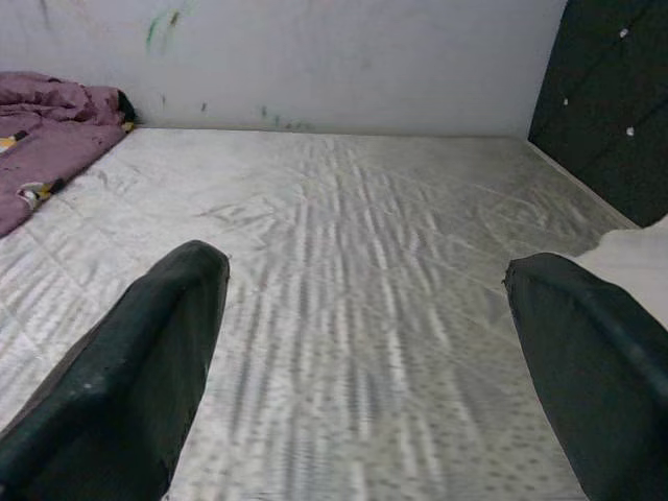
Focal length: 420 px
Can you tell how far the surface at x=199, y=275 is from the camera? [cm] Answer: Around 8.4 centimeters.
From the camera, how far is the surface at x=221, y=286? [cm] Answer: It's about 9.7 centimeters away.
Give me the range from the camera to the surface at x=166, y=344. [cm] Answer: Its depth is about 6.9 centimeters.
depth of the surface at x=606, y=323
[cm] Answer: It's roughly 6.9 centimeters from the lens.
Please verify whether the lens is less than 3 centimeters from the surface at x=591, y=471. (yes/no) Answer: no
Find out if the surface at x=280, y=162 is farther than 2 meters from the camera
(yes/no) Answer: no
